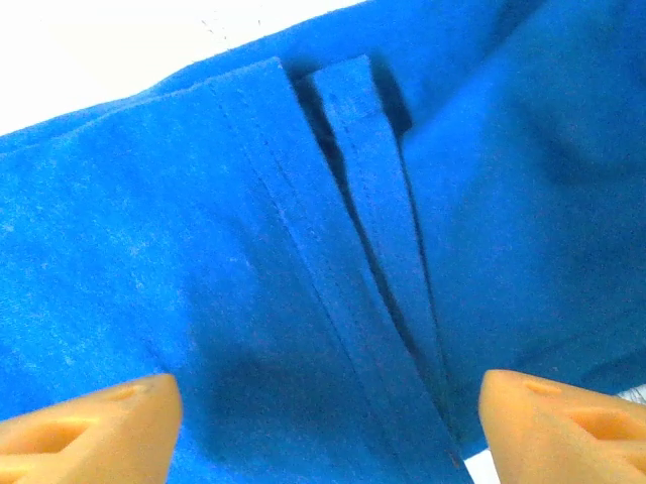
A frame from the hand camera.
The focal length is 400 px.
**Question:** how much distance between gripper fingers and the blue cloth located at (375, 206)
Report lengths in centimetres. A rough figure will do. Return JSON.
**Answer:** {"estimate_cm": 5}

